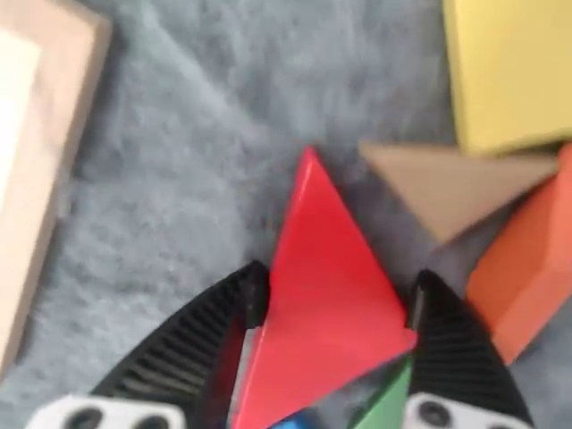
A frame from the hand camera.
The picture puts the tan triangle seen at [446, 183] at a depth of 3.9 inches.
The distance between the camera and pixel [471, 76] comes out to 3.4 inches.
The estimated depth of the red triangle seen at [326, 331] from the camera is 4.7 inches.
Between pixel [210, 177] and pixel [498, 19], the object deeper in the scene is pixel [210, 177].
Looking through the camera, pixel [478, 340] is about 3.6 inches away.
